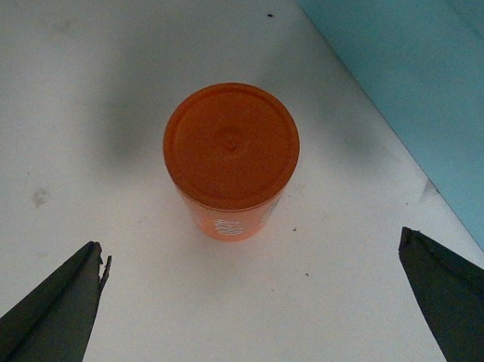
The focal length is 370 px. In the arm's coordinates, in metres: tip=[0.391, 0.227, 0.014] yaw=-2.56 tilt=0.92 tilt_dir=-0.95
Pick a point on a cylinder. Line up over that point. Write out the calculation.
Cylinder: at (231, 153)
Where the gripper would land: (228, 278)
Gap right in the picture: about 0.000 m
Gap up in the picture: about 0.031 m
Picture right, in the arm's axes = (cos(yaw), sin(yaw)) = (cos(-2.56), sin(-2.56)) = (-0.836, -0.549)
Picture up, in the arm's axes = (-sin(yaw), cos(yaw)) = (0.549, -0.836)
Move = gap right * picture right + gap up * picture up = 0.000 * (-0.836, -0.549) + 0.031 * (0.549, -0.836) = (0.017, -0.026) m
New position = tip + move = (0.391, 0.227) + (0.017, -0.026) = (0.408, 0.201) m
Distance to move = sqrt(0.017^2 + (-0.026)^2) = 0.031 m
Lined up before moving (within 0.02 m)? 0.031 >= 0.02, so no
